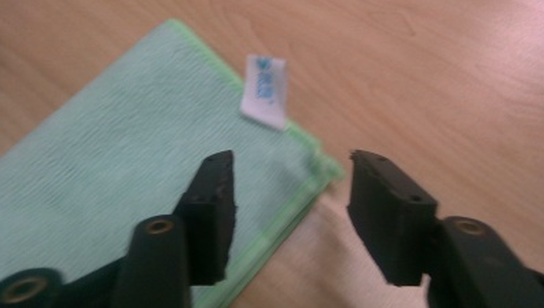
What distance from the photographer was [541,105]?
0.157 m

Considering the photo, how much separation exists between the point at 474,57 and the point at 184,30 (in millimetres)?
169

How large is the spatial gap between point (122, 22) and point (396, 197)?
0.643 ft

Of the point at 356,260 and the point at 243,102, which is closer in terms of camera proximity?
the point at 356,260

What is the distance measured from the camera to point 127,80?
16.1 cm

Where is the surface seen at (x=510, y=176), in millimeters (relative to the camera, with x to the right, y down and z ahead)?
(111, 11, 140)

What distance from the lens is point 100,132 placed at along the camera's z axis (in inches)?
5.94

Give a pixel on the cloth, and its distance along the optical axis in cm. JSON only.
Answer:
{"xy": [114, 162], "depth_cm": 14.6}

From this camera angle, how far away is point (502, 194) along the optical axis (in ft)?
0.447

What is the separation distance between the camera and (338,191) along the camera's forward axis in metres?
0.138

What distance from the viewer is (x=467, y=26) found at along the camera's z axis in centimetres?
18.2

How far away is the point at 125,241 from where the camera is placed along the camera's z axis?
0.425 ft

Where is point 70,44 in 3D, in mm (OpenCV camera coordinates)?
(-125, -68, 182)

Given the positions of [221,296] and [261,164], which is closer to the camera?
[221,296]

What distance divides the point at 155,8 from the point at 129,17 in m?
0.018

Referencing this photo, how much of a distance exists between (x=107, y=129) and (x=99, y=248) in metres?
0.059

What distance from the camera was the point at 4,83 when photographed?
0.558ft

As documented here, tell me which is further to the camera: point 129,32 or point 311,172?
point 129,32
